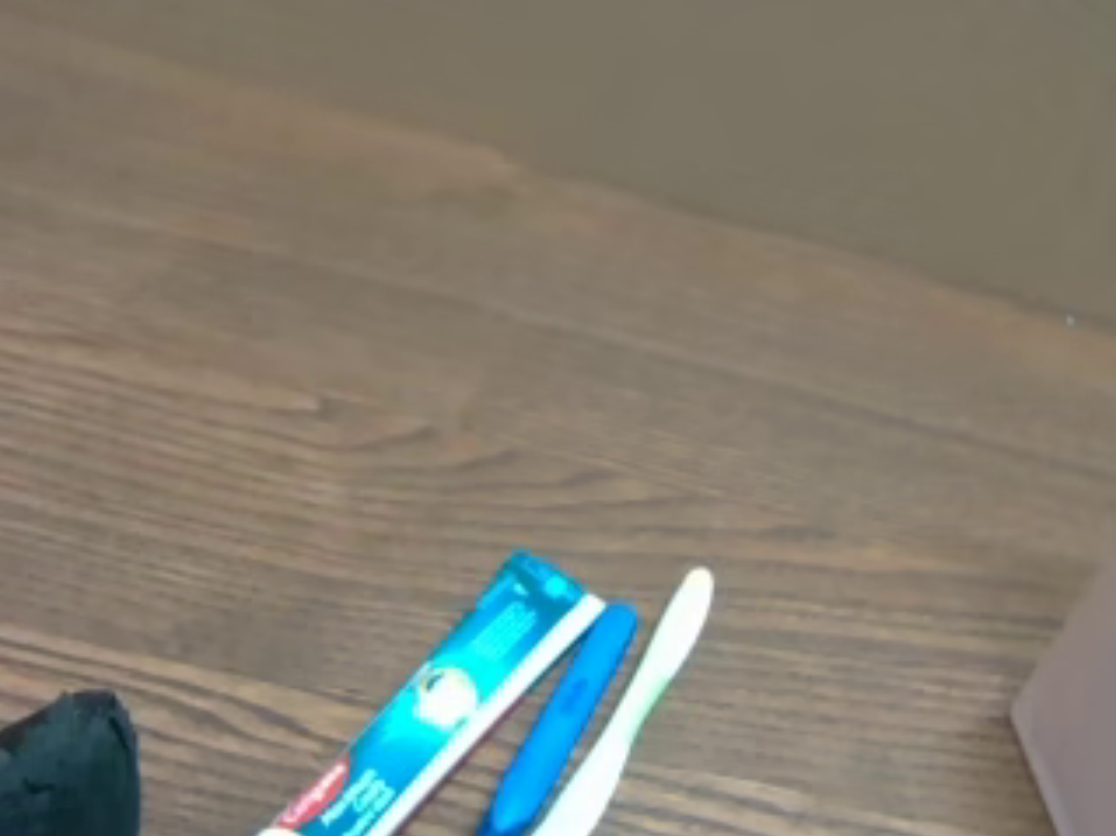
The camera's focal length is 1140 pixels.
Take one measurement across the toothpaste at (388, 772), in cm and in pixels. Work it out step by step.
Real size ~ 2.0 cm
Edge pixels: (356, 743), (421, 802)
Size in pixels = sqrt((421 - 356)**2 + (802 - 743)**2) = 88 px
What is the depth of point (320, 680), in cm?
29.1
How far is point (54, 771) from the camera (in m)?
0.08
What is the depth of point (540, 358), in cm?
44.5
